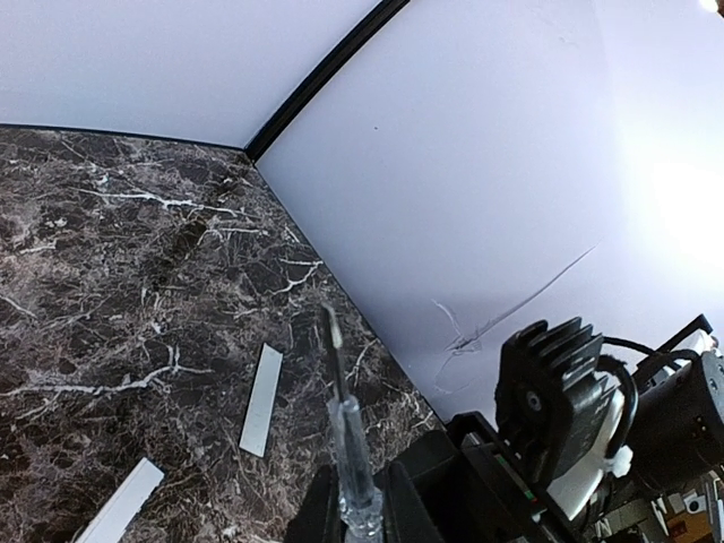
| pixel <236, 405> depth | 15 inches |
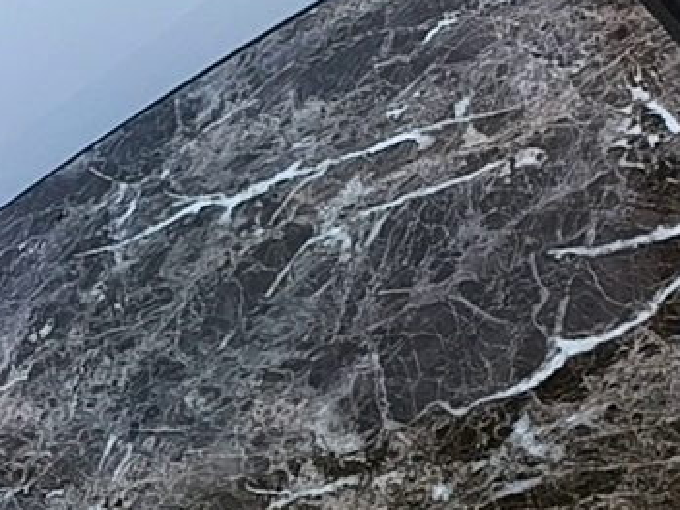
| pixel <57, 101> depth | 21 inches |
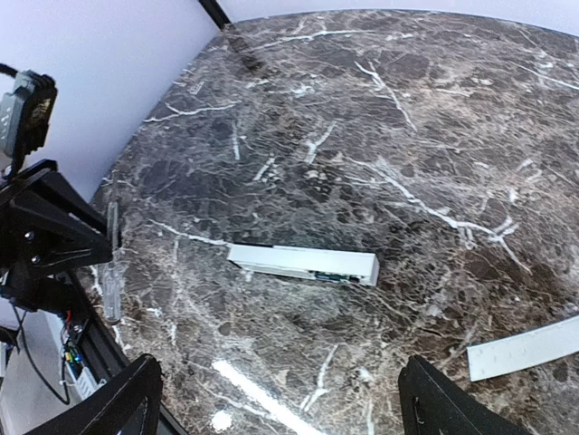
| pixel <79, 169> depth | 24 inches |
